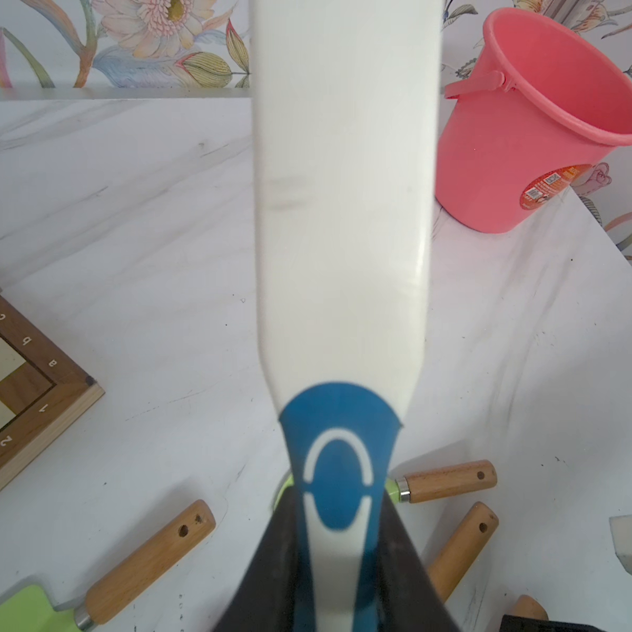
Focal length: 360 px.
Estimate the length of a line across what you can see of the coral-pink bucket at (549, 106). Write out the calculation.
Actual size ≈ 16.7 cm
Edge pixels: (478, 57), (565, 187)
Size in pixels = √((565 − 478)² + (187 − 57)²) = 156 px
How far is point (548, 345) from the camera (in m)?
0.447
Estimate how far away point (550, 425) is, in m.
0.395
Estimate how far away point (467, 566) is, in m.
0.282
